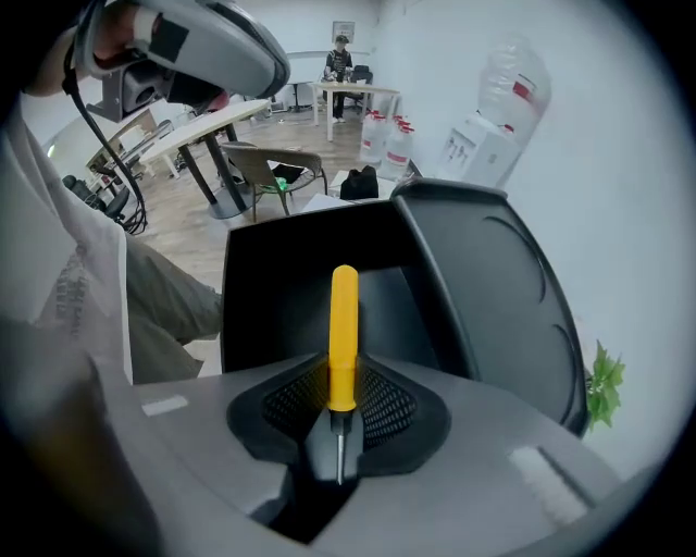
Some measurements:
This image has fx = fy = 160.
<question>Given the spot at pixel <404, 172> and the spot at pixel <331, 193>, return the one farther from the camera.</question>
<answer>The spot at pixel <404, 172>.</answer>
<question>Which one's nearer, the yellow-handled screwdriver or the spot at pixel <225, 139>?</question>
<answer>The yellow-handled screwdriver.</answer>
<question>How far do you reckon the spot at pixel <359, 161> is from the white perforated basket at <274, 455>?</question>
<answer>Not visible.</answer>
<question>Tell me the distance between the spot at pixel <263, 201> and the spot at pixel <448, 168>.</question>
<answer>137.4 centimeters.</answer>
